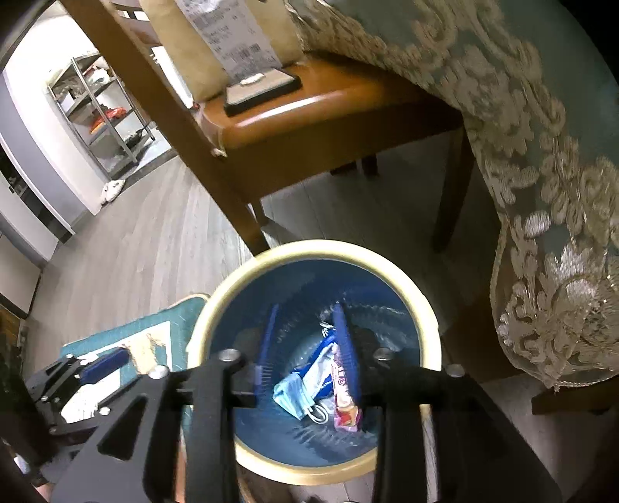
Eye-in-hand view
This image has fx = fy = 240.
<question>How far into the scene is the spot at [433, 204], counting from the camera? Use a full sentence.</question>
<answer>From the lens, the spot at [433, 204] is about 587 mm away.</answer>
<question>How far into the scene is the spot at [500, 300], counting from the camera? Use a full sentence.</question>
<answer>From the lens, the spot at [500, 300] is about 143 mm away.</answer>
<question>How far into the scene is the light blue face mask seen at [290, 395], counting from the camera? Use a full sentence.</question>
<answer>From the lens, the light blue face mask seen at [290, 395] is about 337 mm away.</answer>
